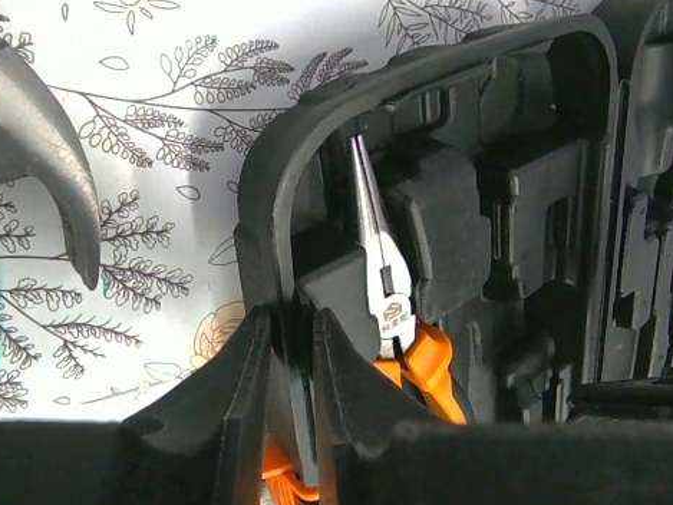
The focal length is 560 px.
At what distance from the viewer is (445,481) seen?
0.032 m

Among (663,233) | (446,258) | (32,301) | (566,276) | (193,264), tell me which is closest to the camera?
(32,301)

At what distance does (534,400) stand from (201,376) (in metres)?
0.196

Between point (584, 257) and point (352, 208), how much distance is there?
0.118m

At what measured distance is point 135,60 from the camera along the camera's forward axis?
12.8cm

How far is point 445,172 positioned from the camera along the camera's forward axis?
0.541 feet

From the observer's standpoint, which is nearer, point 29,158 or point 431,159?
point 29,158

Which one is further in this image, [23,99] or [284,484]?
[284,484]

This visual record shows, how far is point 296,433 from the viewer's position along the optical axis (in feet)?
0.489

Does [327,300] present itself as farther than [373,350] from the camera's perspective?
No

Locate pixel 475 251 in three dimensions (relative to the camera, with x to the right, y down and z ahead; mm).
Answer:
(44, 0, 182)

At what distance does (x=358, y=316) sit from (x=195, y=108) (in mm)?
72

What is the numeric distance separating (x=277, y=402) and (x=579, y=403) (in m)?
0.122

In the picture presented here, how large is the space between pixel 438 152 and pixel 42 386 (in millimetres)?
126

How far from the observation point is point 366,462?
0.043 m

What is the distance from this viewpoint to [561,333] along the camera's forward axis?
0.808ft

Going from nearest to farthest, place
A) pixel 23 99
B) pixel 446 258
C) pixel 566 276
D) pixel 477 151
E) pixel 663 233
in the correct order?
pixel 23 99
pixel 446 258
pixel 477 151
pixel 566 276
pixel 663 233

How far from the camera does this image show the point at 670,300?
11.82 inches

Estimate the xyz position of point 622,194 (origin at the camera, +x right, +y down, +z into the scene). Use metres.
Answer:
(0.107, -0.022, 0.215)

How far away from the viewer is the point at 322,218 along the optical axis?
0.159m

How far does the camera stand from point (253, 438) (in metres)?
0.093

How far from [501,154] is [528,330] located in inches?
3.69

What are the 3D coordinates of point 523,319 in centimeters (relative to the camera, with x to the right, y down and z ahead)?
(8.2, 2.9, 25.0)
